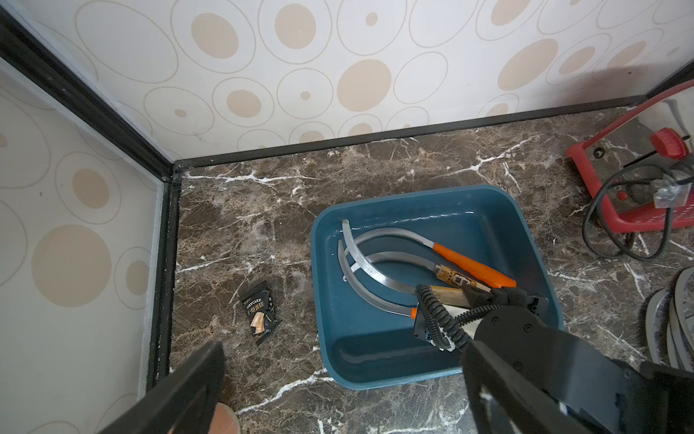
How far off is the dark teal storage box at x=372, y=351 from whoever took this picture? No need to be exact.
About 38 centimeters from the camera.
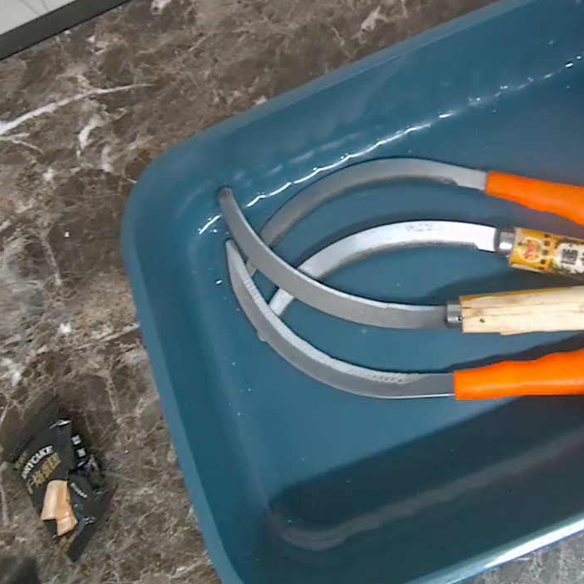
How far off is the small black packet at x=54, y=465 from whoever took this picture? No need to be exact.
About 34 centimeters from the camera.
